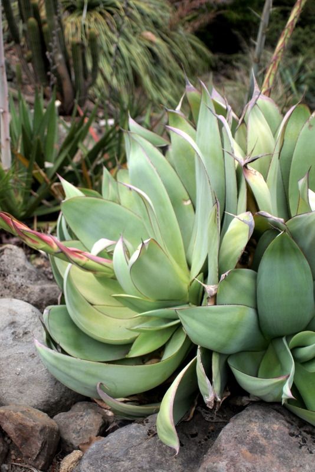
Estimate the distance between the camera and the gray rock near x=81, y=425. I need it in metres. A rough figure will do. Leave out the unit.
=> 1.8
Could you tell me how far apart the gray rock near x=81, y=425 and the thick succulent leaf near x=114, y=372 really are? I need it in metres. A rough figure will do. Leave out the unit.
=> 0.2
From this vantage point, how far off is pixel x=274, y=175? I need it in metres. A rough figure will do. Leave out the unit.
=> 1.8
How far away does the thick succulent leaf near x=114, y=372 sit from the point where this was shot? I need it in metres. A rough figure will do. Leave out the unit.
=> 1.7
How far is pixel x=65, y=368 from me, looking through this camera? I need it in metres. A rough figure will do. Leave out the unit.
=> 1.7
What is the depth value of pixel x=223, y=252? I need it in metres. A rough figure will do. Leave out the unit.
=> 1.7
